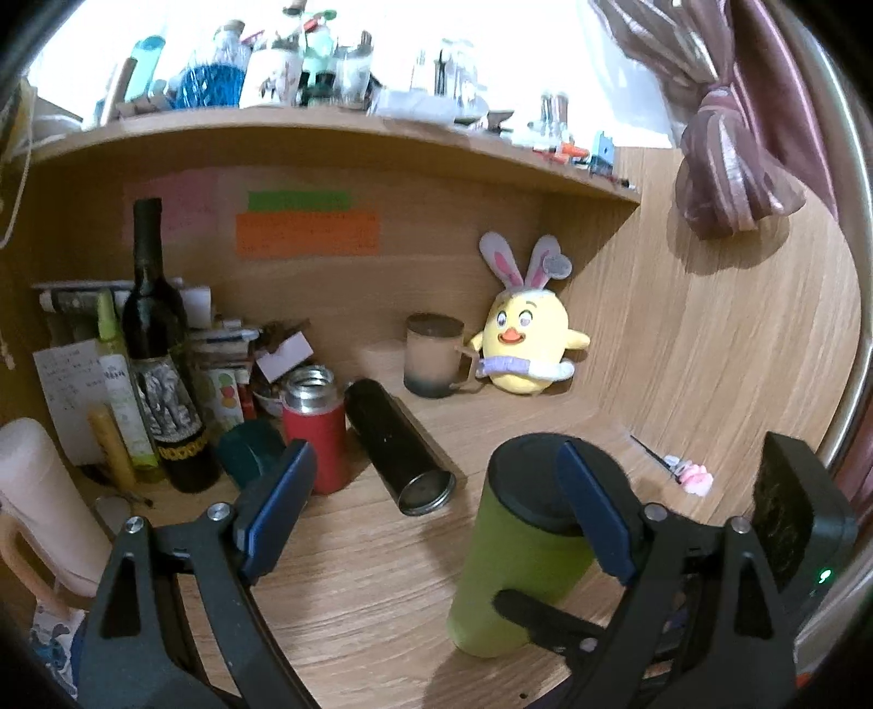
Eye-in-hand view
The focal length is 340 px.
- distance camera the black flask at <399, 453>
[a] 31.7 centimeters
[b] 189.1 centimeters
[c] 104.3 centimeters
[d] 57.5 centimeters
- a
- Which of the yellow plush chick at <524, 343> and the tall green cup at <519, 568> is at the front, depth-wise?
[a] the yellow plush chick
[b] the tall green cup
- b
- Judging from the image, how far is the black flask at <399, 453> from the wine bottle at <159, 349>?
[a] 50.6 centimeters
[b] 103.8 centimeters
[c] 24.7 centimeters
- c
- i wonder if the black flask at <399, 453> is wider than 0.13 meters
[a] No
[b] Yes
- a
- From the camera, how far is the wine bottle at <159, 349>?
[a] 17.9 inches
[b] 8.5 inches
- b
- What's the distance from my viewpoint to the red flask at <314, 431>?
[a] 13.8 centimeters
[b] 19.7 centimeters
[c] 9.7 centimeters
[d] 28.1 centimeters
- d
